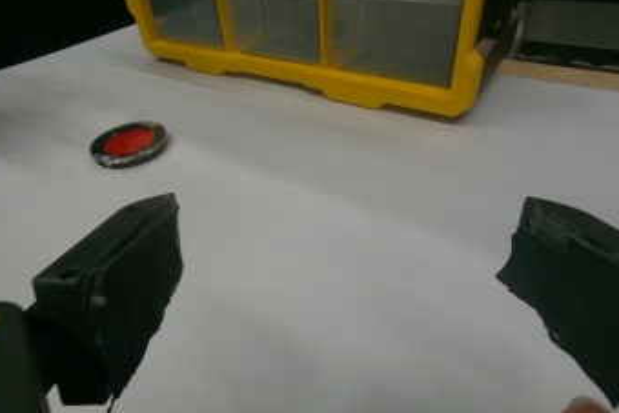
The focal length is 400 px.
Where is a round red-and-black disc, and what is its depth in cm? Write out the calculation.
Location: (133, 144)
Opposite edges: (93, 154), (167, 135)
Size in pixels = √((167 − 93)² + (154 − 135)²) = 76 px
Physical size ≈ 5.9 cm
Depth = focal length × physical size ÷ size in pixels = 400 × 5.9 ÷ 76 = 31.1 cm
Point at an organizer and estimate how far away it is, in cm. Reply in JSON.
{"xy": [385, 40], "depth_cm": 32.3}
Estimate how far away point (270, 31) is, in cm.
38.2
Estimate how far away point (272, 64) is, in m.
0.392
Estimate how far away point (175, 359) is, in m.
0.180
